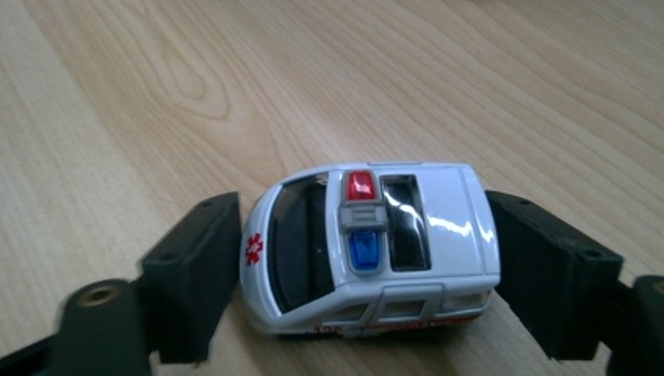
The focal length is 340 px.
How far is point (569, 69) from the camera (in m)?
0.144
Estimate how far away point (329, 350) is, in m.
0.094
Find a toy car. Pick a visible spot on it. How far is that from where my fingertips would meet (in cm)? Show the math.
Where the fingertips would meet: pixel (358, 214), depth ≈ 11.2 cm
Toy car: pixel (367, 246), depth ≈ 7.0 cm
Forward = object depth - fingertip depth = 7.0 - 11.2 = -4.2 cm
Right of the fingertips ≈ -0.1 cm
Down from the fingertips ≈ 0.4 cm
Distance = √(forward² + right² + down²) = √((-4.2)² + (-0.1)² + 0.4²) = 4.2 cm
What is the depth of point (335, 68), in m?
0.139
